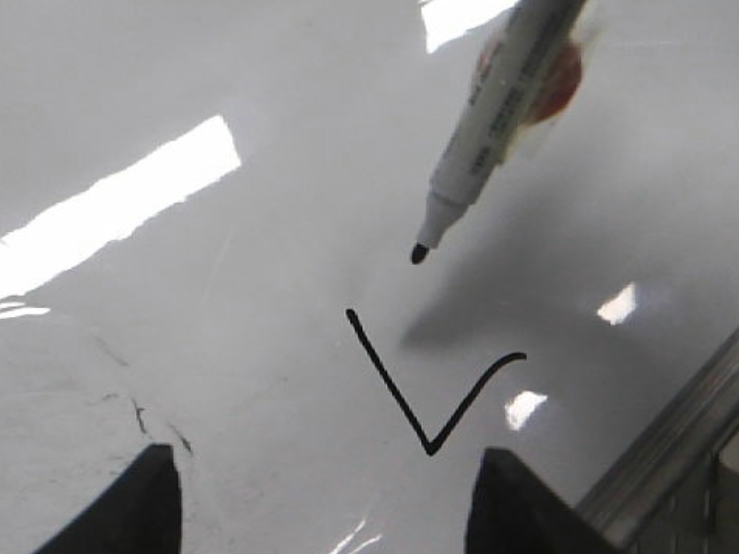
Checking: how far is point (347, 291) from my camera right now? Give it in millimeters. 263
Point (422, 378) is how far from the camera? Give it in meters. 0.258
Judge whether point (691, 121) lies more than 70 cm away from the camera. no
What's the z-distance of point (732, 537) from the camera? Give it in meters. 0.476
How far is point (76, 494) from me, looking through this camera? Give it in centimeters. 20.8
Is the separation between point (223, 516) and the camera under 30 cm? yes
